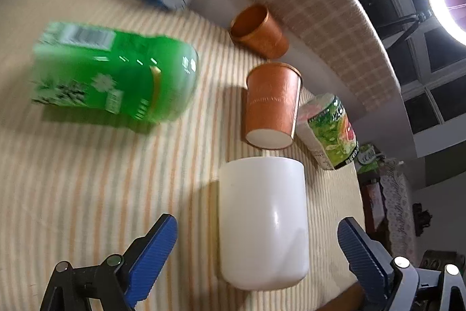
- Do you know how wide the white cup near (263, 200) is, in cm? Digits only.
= 6.7
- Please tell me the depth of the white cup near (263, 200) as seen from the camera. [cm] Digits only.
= 14.0
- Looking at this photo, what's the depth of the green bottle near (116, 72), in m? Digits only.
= 0.094
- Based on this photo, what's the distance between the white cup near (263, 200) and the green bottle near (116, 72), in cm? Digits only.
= 12.5
